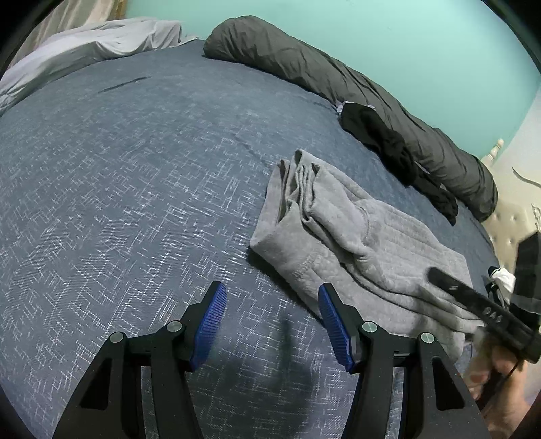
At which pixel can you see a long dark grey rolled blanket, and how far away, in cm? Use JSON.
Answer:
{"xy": [304, 60], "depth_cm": 60.8}

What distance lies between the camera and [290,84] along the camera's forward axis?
2.112 feet

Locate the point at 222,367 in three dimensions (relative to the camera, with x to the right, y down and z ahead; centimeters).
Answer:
(-3.6, 10.0, 12.6)

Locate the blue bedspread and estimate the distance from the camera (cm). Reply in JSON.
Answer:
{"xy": [135, 168], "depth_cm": 18.7}

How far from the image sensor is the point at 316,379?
147 millimetres

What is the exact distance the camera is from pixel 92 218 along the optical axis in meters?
0.137

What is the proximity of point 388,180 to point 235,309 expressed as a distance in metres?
0.481

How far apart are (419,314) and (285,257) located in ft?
0.584

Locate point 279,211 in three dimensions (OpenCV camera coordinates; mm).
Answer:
(8, -19, 212)

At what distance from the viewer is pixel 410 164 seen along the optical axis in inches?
18.02

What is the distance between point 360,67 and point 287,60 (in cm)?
45.6

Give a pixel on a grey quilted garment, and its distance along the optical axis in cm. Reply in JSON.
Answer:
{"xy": [355, 236], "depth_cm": 18.6}

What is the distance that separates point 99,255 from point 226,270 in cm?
11.2

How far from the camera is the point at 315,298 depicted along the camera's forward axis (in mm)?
170

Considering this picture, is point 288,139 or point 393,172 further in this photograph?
point 393,172

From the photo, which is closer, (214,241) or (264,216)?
(214,241)

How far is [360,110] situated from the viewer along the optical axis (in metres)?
0.534

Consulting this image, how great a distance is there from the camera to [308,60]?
610mm

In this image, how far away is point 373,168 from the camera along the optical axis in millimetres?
452

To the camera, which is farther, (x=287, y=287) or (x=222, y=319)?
(x=287, y=287)

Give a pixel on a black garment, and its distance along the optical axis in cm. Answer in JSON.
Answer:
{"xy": [388, 142], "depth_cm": 50.1}
